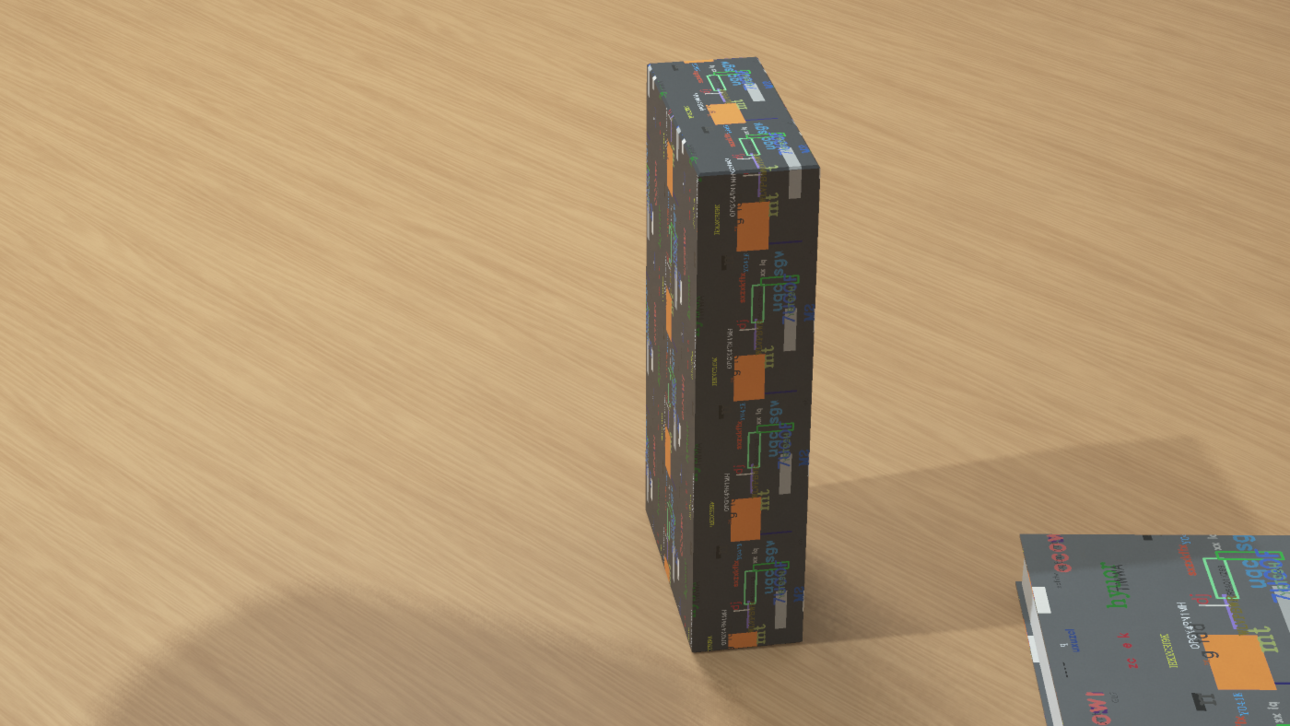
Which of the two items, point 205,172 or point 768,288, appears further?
point 205,172

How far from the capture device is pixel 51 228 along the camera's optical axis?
3.670 ft

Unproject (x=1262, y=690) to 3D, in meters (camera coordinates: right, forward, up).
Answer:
(0.192, 0.780, -0.102)

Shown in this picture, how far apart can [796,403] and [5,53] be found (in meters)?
0.659

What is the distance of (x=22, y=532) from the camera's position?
35.32 inches

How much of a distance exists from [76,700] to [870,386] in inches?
13.50

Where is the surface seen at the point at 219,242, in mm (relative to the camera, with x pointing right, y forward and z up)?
(-187, 1107, 53)

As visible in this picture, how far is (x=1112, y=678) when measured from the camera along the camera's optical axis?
0.786 metres

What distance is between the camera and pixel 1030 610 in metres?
0.847

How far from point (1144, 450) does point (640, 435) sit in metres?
0.191

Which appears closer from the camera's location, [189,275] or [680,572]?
[680,572]

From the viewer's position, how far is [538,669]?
82.5cm

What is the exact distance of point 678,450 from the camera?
2.709ft

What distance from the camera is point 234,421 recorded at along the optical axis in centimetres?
96.8

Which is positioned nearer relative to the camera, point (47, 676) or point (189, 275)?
point (47, 676)

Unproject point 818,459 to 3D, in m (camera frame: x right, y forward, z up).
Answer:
(0.065, 0.944, -0.036)

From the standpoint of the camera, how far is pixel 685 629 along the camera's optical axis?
2.762 feet

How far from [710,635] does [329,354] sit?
256 mm

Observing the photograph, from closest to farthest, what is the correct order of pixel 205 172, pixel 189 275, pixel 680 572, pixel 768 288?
1. pixel 768 288
2. pixel 680 572
3. pixel 189 275
4. pixel 205 172

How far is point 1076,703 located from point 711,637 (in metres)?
0.125

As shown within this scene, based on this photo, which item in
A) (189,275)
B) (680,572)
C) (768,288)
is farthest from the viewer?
(189,275)

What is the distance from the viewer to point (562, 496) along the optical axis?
0.920 meters

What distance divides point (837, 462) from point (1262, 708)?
0.217 meters
